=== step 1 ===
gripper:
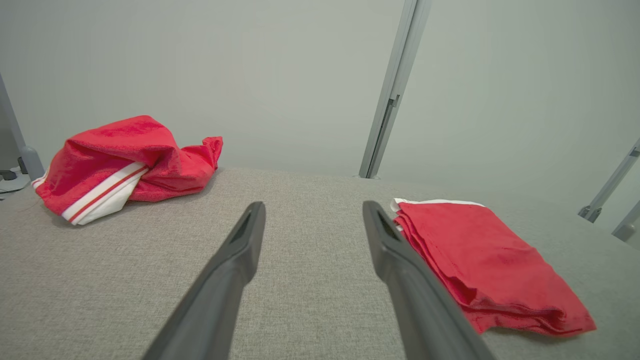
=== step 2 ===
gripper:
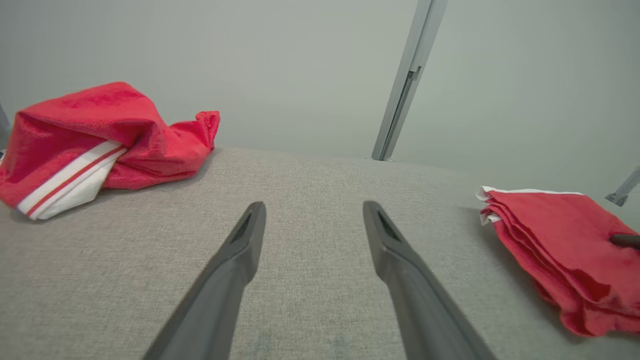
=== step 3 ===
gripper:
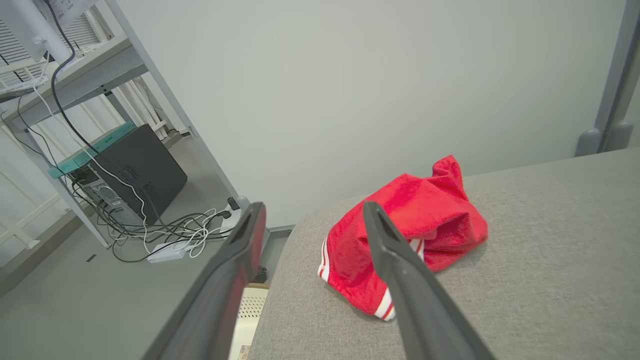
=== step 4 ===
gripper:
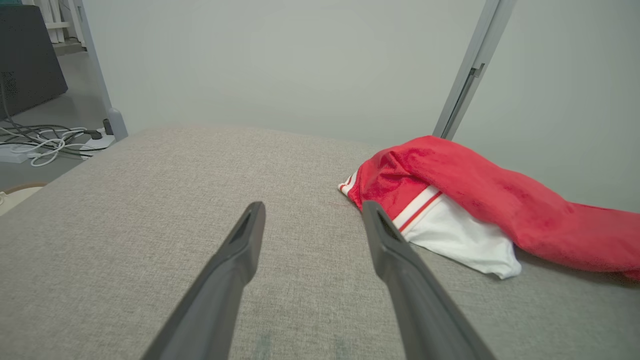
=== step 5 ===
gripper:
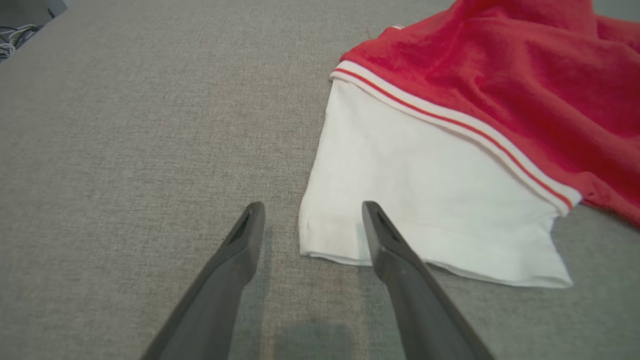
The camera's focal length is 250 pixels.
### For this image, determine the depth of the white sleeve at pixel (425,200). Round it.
12cm

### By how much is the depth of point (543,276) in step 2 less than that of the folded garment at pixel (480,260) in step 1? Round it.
5cm

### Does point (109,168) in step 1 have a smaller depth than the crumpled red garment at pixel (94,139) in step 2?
no

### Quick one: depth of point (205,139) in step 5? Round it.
15cm

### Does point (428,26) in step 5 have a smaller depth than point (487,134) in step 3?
yes

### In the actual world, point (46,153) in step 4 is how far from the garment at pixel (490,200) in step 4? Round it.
130cm

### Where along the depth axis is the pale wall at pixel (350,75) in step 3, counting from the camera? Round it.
55cm

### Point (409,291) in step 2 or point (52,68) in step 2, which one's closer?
point (409,291) in step 2

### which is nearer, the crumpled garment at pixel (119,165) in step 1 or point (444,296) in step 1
point (444,296) in step 1

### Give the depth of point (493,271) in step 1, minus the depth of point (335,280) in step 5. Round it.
13cm

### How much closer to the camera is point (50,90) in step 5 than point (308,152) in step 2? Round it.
53cm

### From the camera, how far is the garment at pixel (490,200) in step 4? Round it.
22cm

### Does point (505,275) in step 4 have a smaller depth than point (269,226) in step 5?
no

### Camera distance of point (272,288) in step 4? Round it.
18cm

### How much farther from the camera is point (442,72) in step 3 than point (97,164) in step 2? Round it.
30cm

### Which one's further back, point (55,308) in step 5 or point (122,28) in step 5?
point (122,28) in step 5

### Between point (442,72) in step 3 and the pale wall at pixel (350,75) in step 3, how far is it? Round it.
19cm

